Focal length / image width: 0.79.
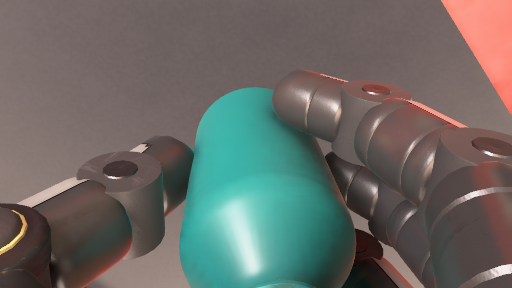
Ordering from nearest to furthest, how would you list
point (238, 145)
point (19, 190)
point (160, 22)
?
point (238, 145) → point (160, 22) → point (19, 190)

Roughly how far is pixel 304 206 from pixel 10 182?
37.7cm

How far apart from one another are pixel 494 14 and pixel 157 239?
0.333 m

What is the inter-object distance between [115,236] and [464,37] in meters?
0.333

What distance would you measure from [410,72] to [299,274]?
29.8 centimetres

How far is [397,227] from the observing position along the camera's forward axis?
12.7 cm

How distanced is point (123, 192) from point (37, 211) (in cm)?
2.2

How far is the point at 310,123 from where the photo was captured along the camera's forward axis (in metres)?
0.132

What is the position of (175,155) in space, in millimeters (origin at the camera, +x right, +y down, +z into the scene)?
(-28, 4, 142)

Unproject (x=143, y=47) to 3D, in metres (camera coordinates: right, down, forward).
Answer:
(-0.093, -0.079, 0.334)

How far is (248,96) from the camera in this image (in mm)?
161

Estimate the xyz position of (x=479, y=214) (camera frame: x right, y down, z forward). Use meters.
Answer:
(0.039, 0.012, 0.070)

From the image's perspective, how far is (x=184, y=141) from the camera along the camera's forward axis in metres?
0.374

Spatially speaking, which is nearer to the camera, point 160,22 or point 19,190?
point 160,22

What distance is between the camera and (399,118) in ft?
0.354

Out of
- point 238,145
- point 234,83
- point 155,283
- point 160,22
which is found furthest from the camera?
point 155,283

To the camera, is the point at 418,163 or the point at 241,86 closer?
the point at 418,163

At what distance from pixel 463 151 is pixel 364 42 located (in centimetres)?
26.9

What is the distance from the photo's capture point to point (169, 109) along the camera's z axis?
14.15 inches

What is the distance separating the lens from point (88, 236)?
0.107 metres

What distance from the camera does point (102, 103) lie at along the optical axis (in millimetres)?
355

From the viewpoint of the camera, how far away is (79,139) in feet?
1.212

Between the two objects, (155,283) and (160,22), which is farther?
(155,283)
